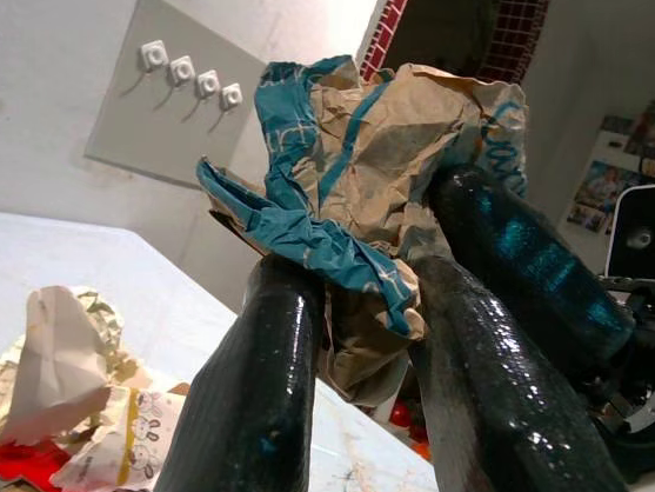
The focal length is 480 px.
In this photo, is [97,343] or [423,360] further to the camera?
[97,343]

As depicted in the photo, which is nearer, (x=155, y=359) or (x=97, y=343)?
(x=97, y=343)

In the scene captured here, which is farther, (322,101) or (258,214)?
(322,101)

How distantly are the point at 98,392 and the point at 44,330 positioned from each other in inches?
2.40

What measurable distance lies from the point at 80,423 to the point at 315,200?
26.8 cm

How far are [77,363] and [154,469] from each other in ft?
0.29

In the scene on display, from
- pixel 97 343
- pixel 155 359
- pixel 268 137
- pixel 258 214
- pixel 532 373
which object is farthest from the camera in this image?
pixel 155 359

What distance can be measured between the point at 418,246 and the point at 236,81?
932 mm

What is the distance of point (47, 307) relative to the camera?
265 mm

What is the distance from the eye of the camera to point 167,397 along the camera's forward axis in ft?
1.12

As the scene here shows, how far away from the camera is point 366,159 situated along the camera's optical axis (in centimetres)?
11.7

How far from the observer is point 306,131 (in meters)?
0.11

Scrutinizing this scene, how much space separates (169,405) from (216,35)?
0.76m

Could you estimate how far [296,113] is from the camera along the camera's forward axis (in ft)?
0.38

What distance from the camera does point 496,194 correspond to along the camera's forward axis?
114mm

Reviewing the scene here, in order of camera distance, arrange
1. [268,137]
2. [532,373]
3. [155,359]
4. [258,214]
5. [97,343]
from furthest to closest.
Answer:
[155,359] → [97,343] → [268,137] → [258,214] → [532,373]

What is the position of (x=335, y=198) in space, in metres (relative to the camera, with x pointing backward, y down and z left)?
(-0.111, -0.011, -0.002)

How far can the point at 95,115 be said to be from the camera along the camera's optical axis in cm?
79.6

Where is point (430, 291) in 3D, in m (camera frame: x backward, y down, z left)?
(-0.080, 0.008, -0.018)

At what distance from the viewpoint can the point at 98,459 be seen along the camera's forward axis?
0.915 ft

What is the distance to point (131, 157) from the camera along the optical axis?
2.822 feet

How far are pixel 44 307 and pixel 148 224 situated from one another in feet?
2.31

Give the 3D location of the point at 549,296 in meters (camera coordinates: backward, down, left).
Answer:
(-0.113, 0.012, -0.053)
